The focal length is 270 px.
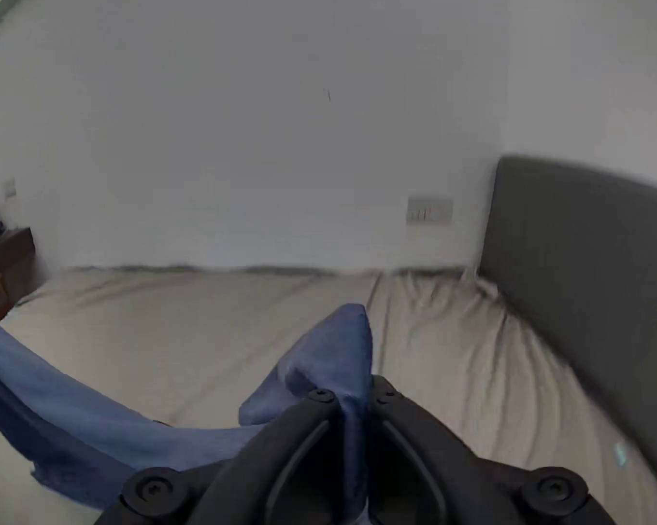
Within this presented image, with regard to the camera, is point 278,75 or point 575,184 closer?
point 575,184

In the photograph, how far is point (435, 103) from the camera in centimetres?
79.0

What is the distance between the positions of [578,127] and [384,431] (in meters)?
0.894

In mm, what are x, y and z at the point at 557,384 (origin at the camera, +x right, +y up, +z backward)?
(533, -291, -451)

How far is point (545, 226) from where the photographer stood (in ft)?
2.015

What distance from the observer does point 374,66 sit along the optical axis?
0.749 m

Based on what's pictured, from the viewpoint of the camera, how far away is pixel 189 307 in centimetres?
78.1

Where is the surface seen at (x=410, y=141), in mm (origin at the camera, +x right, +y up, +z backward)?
(270, 414, -846)

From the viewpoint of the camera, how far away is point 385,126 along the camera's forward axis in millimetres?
830

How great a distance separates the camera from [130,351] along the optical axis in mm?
576

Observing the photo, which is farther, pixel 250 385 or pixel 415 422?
pixel 250 385

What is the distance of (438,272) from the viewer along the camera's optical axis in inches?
40.25

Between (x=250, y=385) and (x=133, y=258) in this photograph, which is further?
(x=133, y=258)

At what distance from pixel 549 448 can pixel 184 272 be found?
122.0 centimetres

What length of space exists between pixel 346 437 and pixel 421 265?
1003 mm

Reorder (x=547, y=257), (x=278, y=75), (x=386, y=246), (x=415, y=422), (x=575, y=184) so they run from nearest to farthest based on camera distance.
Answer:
1. (x=415, y=422)
2. (x=575, y=184)
3. (x=547, y=257)
4. (x=278, y=75)
5. (x=386, y=246)

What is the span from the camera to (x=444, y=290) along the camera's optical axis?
0.896m

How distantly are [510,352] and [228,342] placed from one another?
723 mm

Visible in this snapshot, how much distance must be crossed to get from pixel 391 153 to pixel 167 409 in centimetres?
94.7

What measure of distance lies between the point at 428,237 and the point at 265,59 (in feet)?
2.816

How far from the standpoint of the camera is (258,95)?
0.787 meters

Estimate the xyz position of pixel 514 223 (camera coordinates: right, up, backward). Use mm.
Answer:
(610, 134, -765)

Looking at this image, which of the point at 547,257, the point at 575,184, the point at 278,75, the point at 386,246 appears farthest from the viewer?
the point at 386,246
